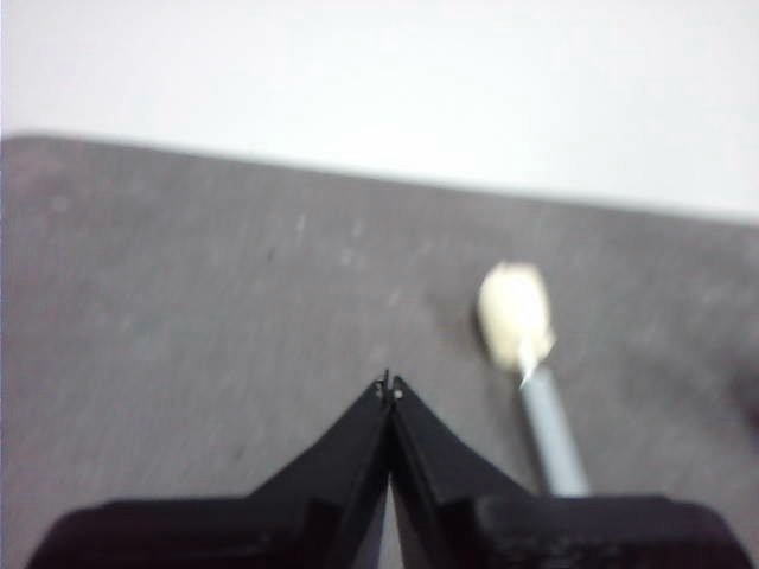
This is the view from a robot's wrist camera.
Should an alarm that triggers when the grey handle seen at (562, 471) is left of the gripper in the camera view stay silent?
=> Yes.
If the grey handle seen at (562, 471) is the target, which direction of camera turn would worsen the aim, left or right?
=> Left.
